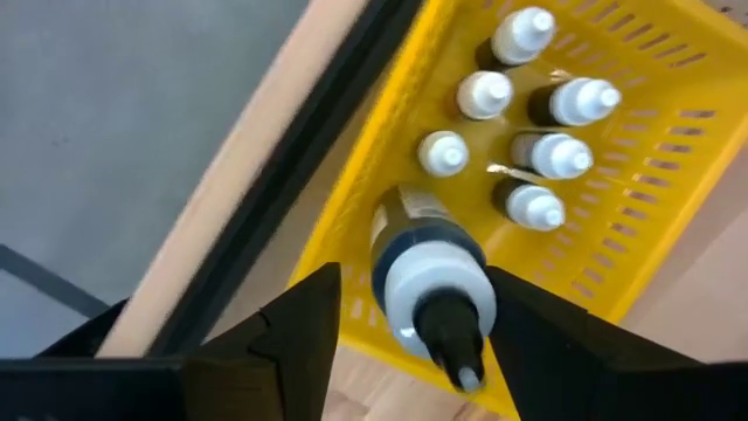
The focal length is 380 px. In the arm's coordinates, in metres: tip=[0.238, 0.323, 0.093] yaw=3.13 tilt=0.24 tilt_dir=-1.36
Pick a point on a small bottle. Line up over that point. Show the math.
Small bottle: pixel (427, 275)
Spot straight below the gripper: (412, 280)
Gap right in the picture ≈ 0.003 m
Gap up in the picture ≈ 0.008 m
Picture right, in the arm's axes = (cos(yaw), sin(yaw)) = (cos(3.13), sin(3.13)) = (-1.000, 0.012)
Picture up, in the arm's axes = (-sin(yaw), cos(yaw)) = (-0.012, -1.000)
Move = gap right × picture right + gap up × picture up = 0.003 × (-1.000, 0.012) + 0.008 × (-0.012, -1.000) = (-0.003, -0.008) m
New position = tip + move = (0.238, 0.323) + (-0.003, -0.008) = (0.235, 0.315) m
Distance to move = √((-0.003)² + (-0.008)²) = 0.009 m
Lined up before moving (within 0.02 m)? 0.009 < 0.02, so yes
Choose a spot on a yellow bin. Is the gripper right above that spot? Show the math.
Yellow bin: pixel (655, 176)
Spot straight below the gripper: (412, 280)
Gap right in the picture ≈ 0.095 m
Gap up in the picture ≈ 0.029 m
Picture right, in the arm's axes = (cos(yaw), sin(yaw)) = (cos(3.13), sin(3.13)) = (-1.000, 0.012)
Picture up, in the arm's axes = (-sin(yaw), cos(yaw)) = (-0.012, -1.000)
Move = gap right × picture right + gap up × picture up = 0.095 × (-1.000, 0.012) + 0.029 × (-0.012, -1.000) = (-0.095, -0.028) m
New position = tip + move = (0.238, 0.323) + (-0.095, -0.028) = (0.143, 0.295) m
Distance to move = √((-0.095)² + (-0.028)²) = 0.099 m
Lined up (within 0.02 m)? 0.099 ≥ 0.02, so no
